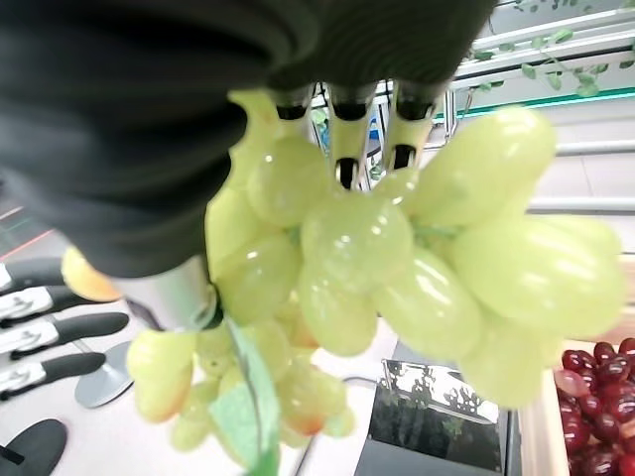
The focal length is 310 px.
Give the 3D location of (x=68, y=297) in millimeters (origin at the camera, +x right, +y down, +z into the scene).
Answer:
(-125, 24, 168)

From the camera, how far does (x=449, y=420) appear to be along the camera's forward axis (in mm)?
396

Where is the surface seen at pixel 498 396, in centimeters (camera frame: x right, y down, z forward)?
(5.7, 4.2, 9.3)

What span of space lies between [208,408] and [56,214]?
10.0 cm

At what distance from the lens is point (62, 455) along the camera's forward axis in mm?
1270

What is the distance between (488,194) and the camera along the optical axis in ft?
0.284

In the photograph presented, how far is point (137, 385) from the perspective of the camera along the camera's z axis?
116mm

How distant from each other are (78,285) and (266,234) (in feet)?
0.308

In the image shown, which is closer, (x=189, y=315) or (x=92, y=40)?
(x=92, y=40)

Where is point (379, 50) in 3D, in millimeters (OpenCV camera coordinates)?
(16, -44, 69)

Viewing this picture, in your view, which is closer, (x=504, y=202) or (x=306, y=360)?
(x=504, y=202)

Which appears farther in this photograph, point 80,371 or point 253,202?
point 80,371

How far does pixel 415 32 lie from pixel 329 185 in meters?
0.055

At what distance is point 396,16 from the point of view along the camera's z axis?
6.1cm

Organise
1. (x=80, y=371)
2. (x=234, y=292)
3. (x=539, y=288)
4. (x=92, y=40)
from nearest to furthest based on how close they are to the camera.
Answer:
1. (x=92, y=40)
2. (x=539, y=288)
3. (x=234, y=292)
4. (x=80, y=371)

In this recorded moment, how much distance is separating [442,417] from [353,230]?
409 millimetres

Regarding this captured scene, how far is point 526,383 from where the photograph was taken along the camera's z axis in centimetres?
8.9

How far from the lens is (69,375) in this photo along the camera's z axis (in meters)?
0.178

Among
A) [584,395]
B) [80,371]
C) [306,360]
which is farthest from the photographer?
[584,395]

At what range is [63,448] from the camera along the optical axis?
4.209 ft

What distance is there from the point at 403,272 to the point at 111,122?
0.256 feet

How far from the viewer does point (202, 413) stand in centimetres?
12.4

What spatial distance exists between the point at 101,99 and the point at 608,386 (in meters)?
0.455
